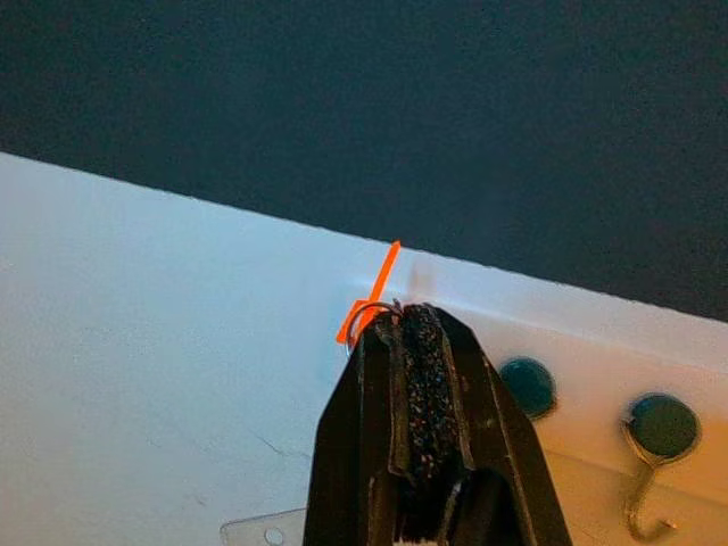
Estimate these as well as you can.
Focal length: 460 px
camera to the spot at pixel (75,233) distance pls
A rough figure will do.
Roughly 18 cm
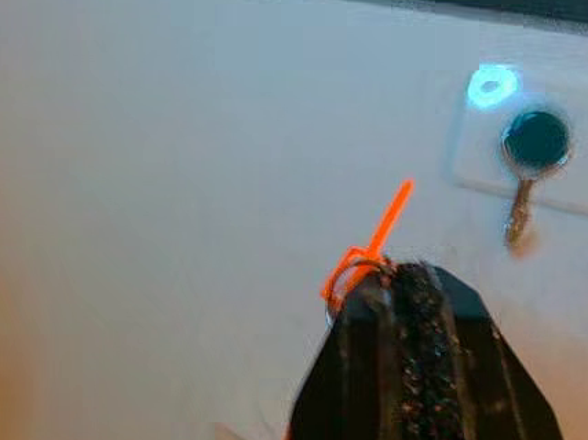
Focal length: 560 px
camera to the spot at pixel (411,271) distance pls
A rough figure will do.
Roughly 10 cm
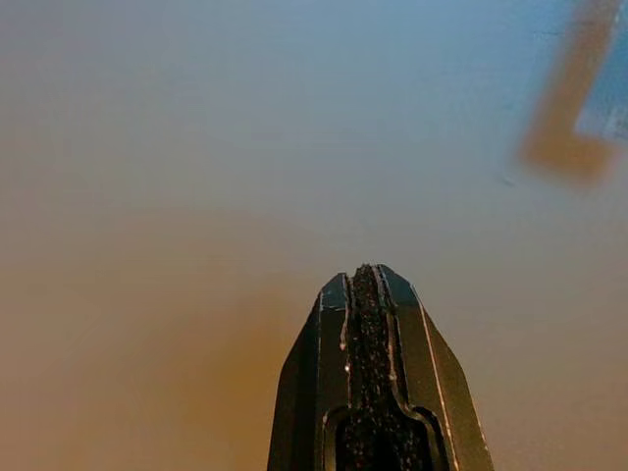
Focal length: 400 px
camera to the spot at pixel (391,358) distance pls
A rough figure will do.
Roughly 7 cm
